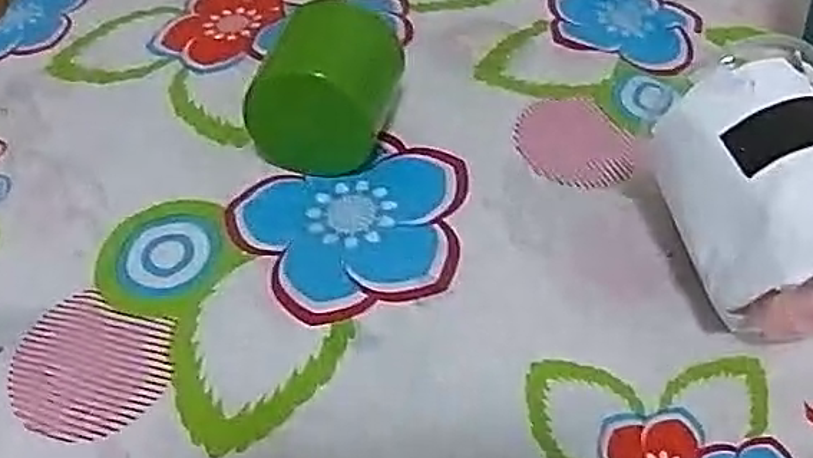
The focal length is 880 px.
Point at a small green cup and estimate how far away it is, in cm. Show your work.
Position in the image: (320, 96)
Edge pixels: (291, 170), (357, 6)
Span in pixels = sqrt((357 - 291)^2 + (170 - 6)^2) = 177 px
Physical span: about 6.6 cm
Distance from the camera = focal length * physical span / span in pixels = 880 * 6.6 / 177 = 32.8 cm
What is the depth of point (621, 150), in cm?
33.5
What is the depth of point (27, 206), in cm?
32.8
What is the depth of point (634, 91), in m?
0.362
